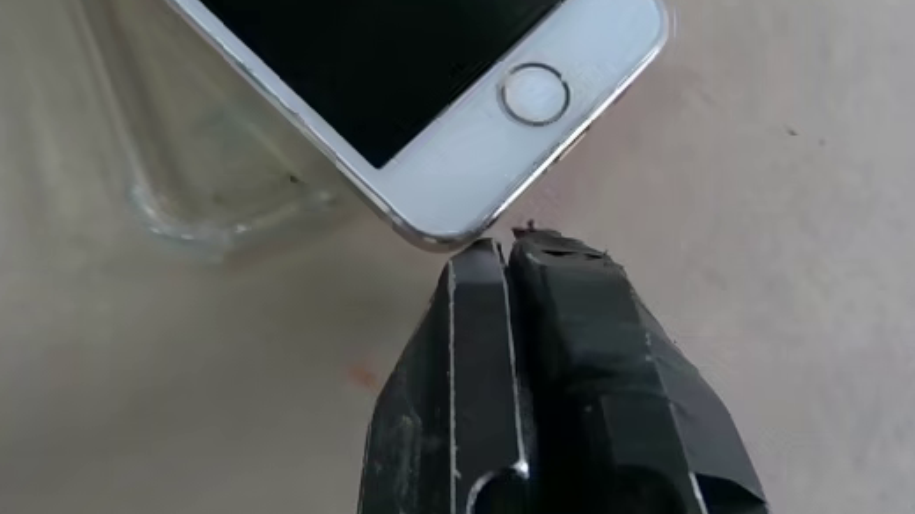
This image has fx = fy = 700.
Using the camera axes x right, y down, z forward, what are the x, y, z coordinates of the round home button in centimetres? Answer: (1.4, -1.7, 10.6)
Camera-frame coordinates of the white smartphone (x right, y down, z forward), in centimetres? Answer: (0.0, -2.6, 10.7)
